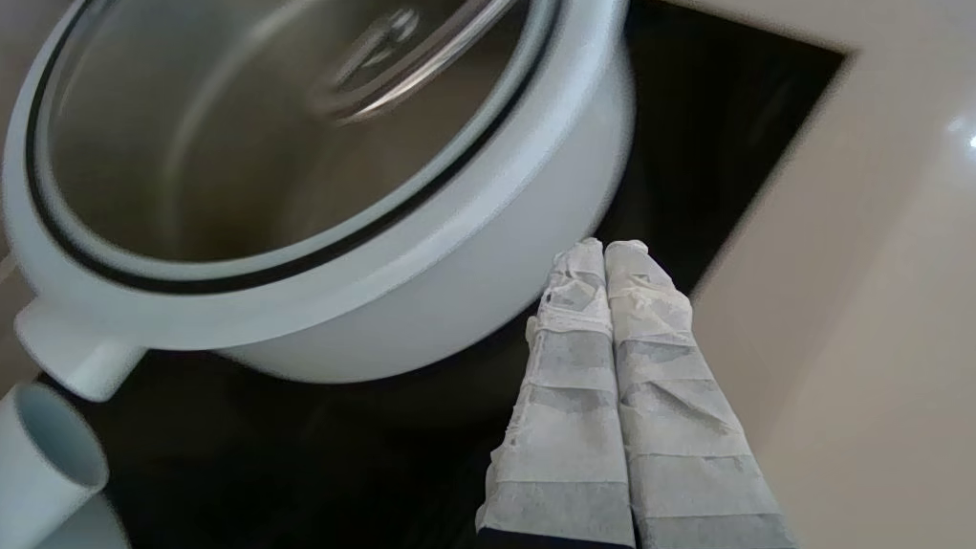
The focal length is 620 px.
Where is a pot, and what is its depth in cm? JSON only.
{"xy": [310, 170], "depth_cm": 42.8}
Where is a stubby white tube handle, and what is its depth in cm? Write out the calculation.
Position in the image: (89, 362)
Edge pixels: (15, 326), (125, 378)
Span in pixels = sqrt((125 - 15)^2 + (378 - 326)^2) = 122 px
Physical span: about 6.3 cm
Distance from the camera = focal length * physical span / span in pixels = 620 * 6.3 / 122 = 32.0 cm
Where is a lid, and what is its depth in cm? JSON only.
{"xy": [208, 180], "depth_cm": 41.9}
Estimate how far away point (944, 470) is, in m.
0.266
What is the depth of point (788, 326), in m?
0.308
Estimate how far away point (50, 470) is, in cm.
27.8
